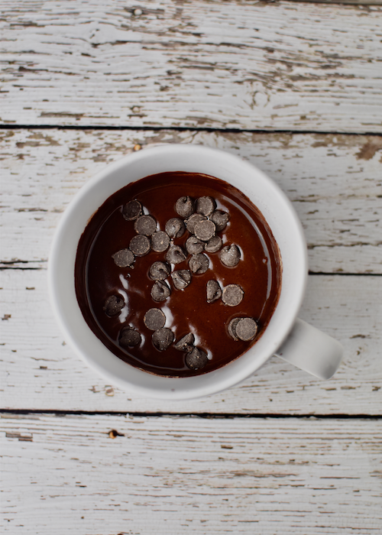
Input: Measured side to side, is the chocolate mug cake at x=177, y=273 larger than 120 millimeters?
Output: no
Input: Measured side to side, is the mug handle at x=312, y=350 larger than 30 millimeters?
Output: no
Input: Measured side to side, is the mug rim at x=114, y=366 larger than 200 millimeters?
Output: no
Input: Measured side to side, is the white ceramic mug at x=282, y=319 larger than 170 millimeters?
Output: no
Input: the depth at the mug handle at x=312, y=350? Use millimeters. Tell me briefly.
Output: Roughly 207 millimeters from the viewpoint.
Input: how far is it the mug rim at x=114, y=366 to the mug handle at x=312, y=350
Use millimeters. Tell me briefly.
Output: The distance is about 79 millimeters.
Input: distance from camera to the chocolate mug cake at x=177, y=273? Use millimeters. Tell me briefly.
Output: I'd estimate 243 millimeters.
